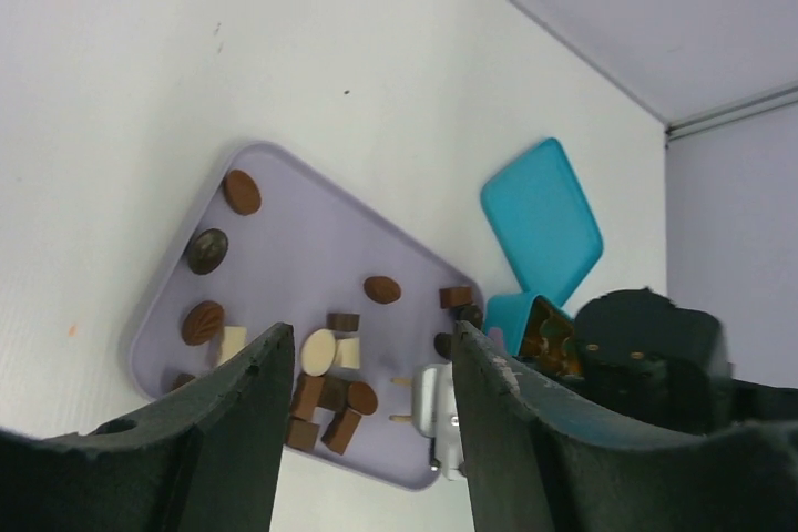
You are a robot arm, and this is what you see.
the brown bar seen at column 341, row 427 horizontal offset from tool tip - left 1.1 inches
approach-axis distance from the fingertips to the lavender tray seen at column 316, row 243 - 8.0 inches
the lavender tray horizontal side vs hand - left
end effector advance needed to reach the brown bar seen at column 341, row 427 - 2.7 inches
